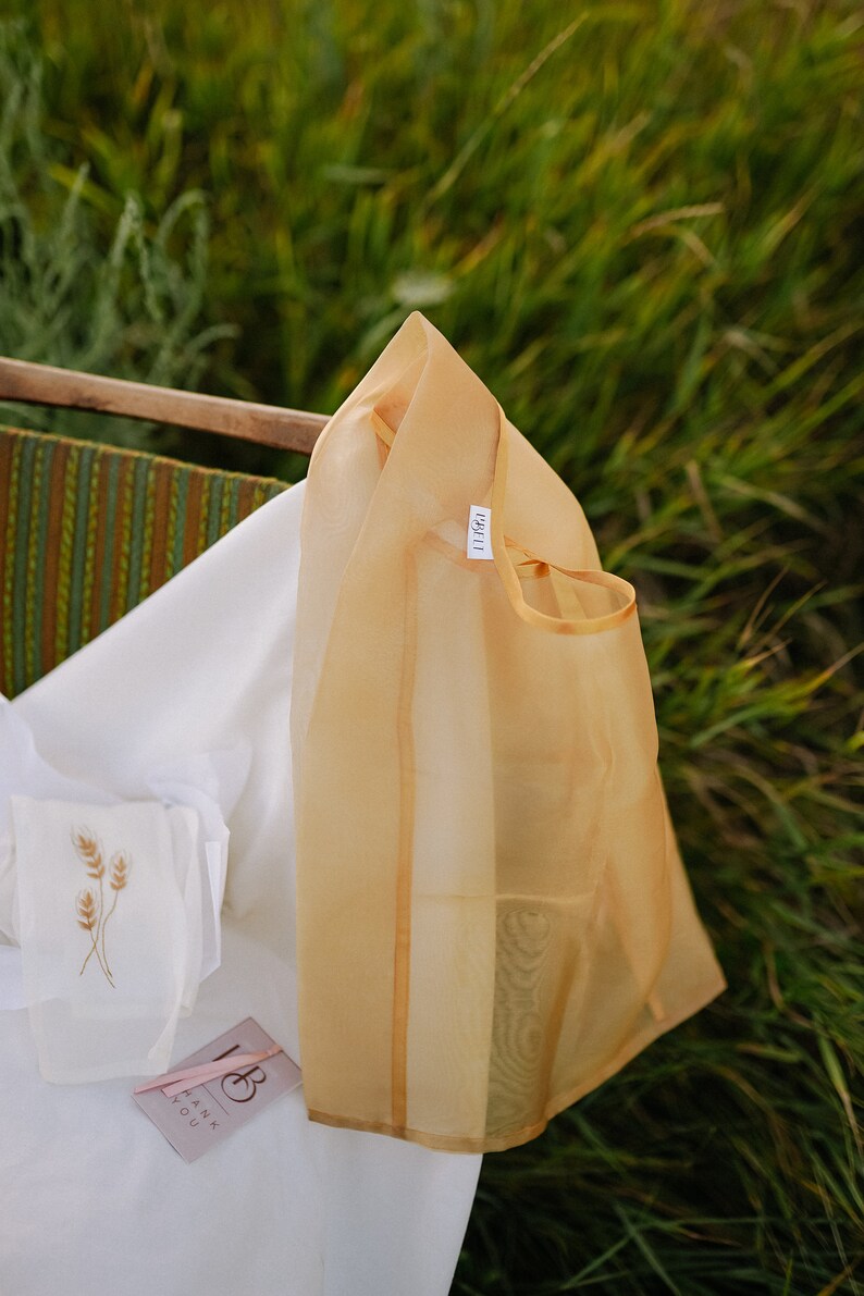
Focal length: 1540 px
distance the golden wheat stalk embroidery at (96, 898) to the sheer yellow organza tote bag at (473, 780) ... 10.3 in
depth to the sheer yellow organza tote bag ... 36.3 in
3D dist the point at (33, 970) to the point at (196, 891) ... 4.5 in
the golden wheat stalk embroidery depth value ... 38.9 in
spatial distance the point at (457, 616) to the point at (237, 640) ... 7.8 in
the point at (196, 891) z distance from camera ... 39.3 in
